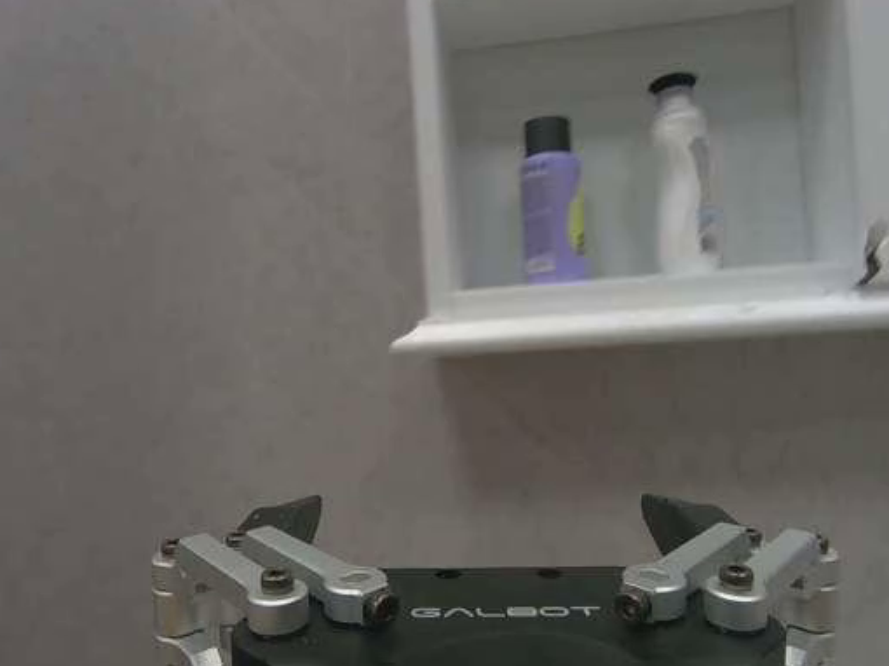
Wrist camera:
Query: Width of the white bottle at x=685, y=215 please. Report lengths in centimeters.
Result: 2.9
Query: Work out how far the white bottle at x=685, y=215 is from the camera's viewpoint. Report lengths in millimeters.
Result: 414
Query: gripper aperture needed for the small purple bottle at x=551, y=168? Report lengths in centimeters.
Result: 3.7
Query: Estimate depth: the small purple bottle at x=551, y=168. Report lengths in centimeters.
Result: 42.2
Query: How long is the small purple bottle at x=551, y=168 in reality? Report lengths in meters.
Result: 0.102
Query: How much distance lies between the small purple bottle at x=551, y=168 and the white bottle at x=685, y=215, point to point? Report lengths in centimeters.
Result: 8.6
